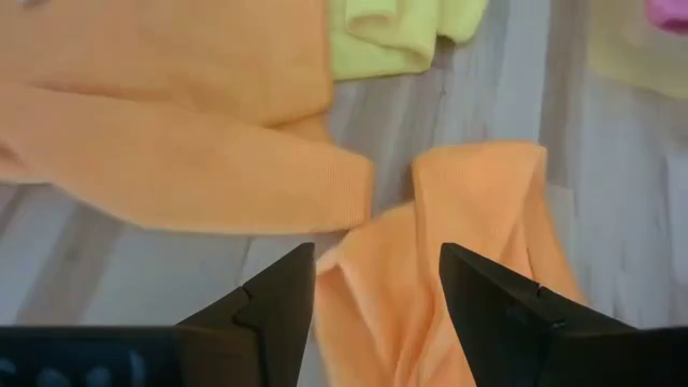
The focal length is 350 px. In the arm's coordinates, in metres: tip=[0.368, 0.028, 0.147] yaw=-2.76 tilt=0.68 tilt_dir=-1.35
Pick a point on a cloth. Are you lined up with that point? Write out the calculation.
Cloth: at (390, 345)
Spot straight below the gripper: (332, 285)
Gap right in the image ≈ 0.040 m
Gap up in the image ≈ -0.040 m
Image right, in the arm's axes = (cos(yaw), sin(yaw)) = (cos(-2.76), sin(-2.76)) = (-0.928, -0.372)
Image up, in the arm's axes = (-sin(yaw), cos(yaw)) = (0.372, -0.928)
Move = gap right × image right + gap up × image up = 0.040 × (-0.928, -0.372) + (-0.040) × (0.372, -0.928) = (-0.052, 0.022) m
Target = tip + move = (0.368, 0.028) + (-0.052, 0.022) = (0.316, 0.050) m
Length of the move = √((-0.052)² + 0.022²) = 0.056 m
Lined up (within 0.02 m)? 0.056 ≥ 0.02, so no
